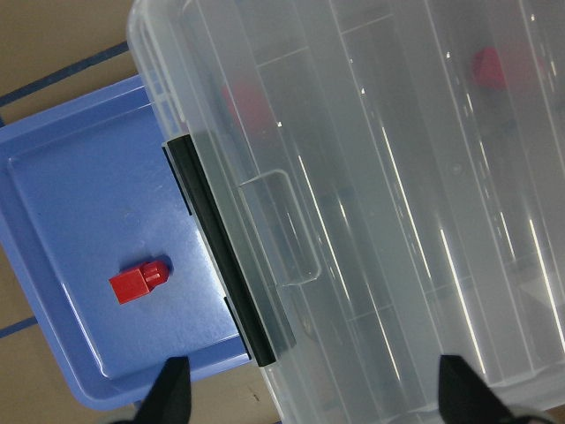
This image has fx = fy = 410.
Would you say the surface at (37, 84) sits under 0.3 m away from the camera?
nope
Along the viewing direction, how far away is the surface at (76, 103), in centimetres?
42.4 cm
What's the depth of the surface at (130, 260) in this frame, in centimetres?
47.5 cm
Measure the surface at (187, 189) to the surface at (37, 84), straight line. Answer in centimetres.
28.5 cm
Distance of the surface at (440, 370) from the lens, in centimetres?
14.2 cm
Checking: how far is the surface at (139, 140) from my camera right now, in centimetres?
45.6 cm
